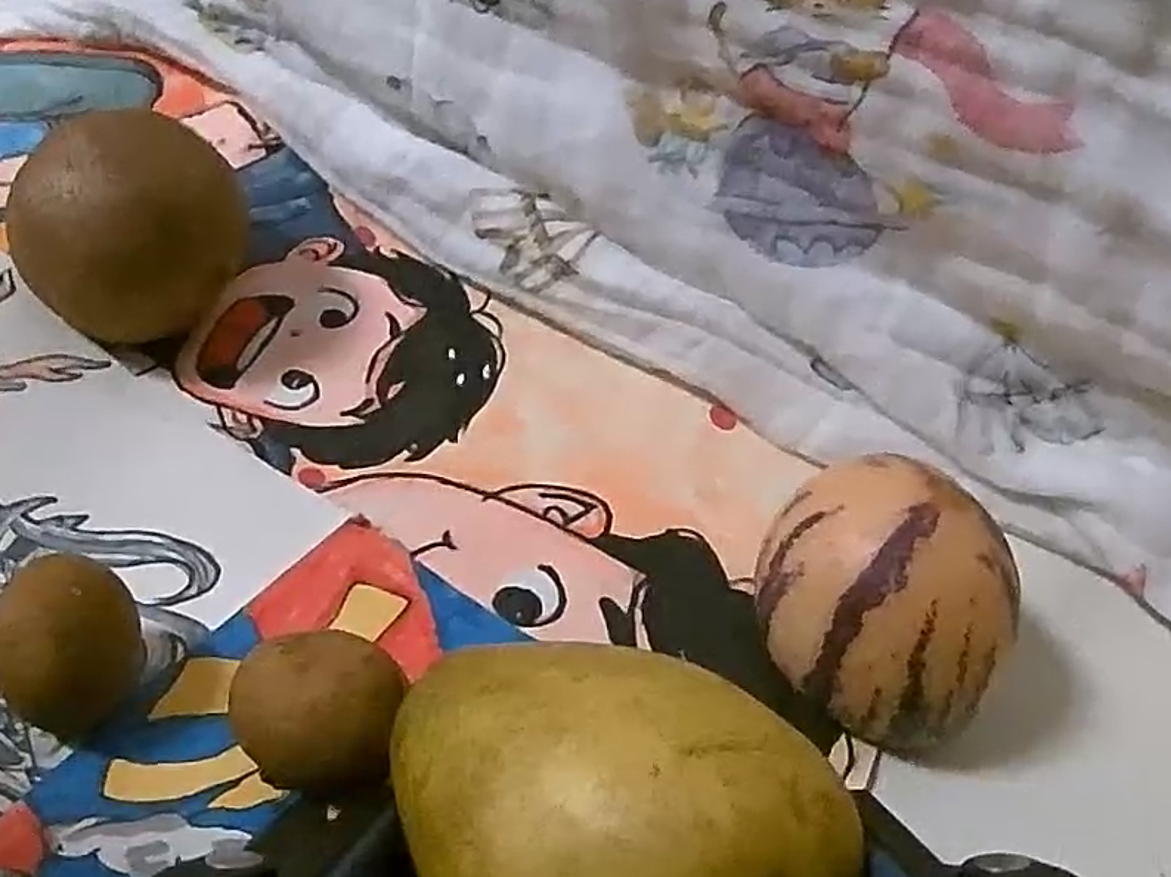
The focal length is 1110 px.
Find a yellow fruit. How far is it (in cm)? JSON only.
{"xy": [635, 855], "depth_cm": 10.9}
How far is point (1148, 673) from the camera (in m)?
0.23
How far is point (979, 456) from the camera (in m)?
0.24
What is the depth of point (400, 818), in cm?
12.9
